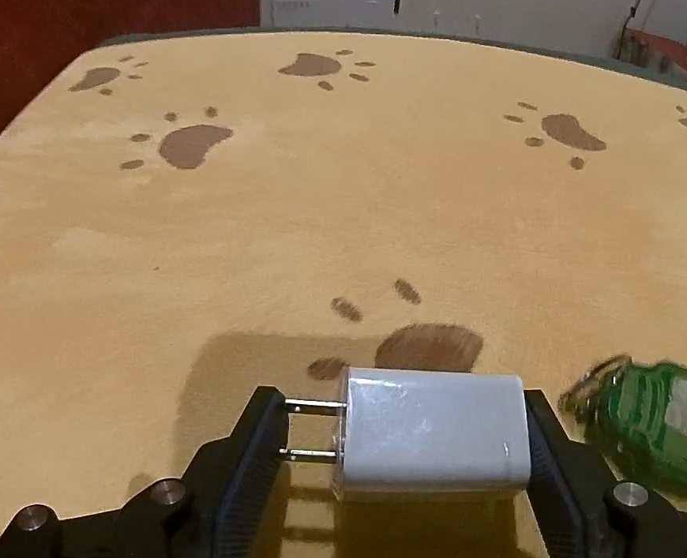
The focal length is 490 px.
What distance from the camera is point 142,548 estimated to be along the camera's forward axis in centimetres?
6.5

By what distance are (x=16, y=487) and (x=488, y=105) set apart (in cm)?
30.7

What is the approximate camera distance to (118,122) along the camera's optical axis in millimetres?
265

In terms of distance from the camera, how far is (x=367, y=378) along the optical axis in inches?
4.31

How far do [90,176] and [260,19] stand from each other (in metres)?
1.401

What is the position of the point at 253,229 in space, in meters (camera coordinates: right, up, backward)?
(-0.038, 0.021, -0.202)

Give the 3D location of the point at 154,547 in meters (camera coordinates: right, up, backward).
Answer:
(-0.031, -0.043, -0.066)

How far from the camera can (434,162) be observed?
23.6 cm

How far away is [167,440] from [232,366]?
3.4 centimetres

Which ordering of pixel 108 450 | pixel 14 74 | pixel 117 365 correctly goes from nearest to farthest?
pixel 108 450 < pixel 117 365 < pixel 14 74

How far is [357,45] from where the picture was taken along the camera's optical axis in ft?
1.108

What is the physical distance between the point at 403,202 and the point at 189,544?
17.3 centimetres

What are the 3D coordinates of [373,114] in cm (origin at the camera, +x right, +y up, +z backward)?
(1.6, 9.4, -26.7)

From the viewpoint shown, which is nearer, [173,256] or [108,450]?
[108,450]

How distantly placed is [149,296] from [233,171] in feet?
0.264

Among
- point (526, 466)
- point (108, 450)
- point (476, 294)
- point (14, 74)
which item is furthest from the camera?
point (14, 74)

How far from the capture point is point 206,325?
0.169 metres

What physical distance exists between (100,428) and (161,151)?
15.4 cm

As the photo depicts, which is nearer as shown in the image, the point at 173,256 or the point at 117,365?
the point at 117,365

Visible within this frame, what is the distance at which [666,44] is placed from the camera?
1205 millimetres

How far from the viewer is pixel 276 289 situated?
18.0 cm

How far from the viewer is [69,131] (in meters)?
0.261

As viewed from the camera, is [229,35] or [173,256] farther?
[229,35]
